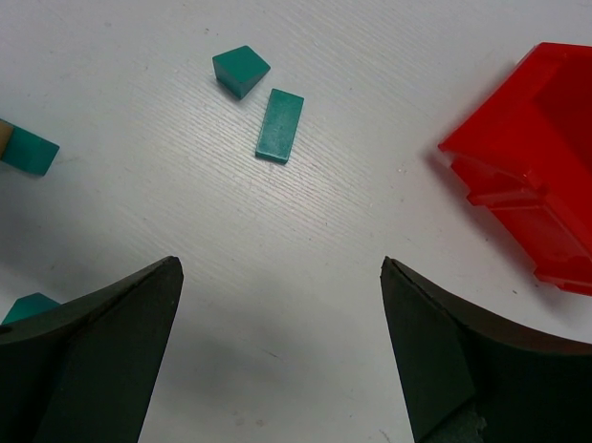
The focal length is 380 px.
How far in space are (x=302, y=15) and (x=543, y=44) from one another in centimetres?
18.7

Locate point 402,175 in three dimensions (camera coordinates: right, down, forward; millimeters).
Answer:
(85, -37, 301)

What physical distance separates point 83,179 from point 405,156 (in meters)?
0.244

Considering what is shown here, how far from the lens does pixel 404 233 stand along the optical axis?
0.301 m

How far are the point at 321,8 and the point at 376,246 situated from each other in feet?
0.632

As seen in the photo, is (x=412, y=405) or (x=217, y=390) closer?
(x=412, y=405)

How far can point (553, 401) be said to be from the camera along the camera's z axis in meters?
0.055

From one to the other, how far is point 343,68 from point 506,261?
21.0 centimetres

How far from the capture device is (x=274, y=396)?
28.5cm

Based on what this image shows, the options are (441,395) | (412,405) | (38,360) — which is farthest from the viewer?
(412,405)

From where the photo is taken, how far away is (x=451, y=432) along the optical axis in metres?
0.084

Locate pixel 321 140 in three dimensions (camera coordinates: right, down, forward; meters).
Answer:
(0.020, -0.063, 0.292)

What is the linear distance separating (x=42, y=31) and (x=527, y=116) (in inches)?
15.06

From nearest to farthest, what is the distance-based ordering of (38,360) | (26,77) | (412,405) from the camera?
(38,360) → (412,405) → (26,77)

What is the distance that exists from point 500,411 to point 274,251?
0.228 metres

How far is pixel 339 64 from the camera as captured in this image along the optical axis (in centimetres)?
29.5

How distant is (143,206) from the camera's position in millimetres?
273

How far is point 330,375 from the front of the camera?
0.956ft

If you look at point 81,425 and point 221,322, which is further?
point 221,322

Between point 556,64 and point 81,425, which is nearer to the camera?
point 81,425

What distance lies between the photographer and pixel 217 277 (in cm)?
28.0

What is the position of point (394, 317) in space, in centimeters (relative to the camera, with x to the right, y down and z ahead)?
(3.5, 3.4, 13.1)

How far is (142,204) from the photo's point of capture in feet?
0.895
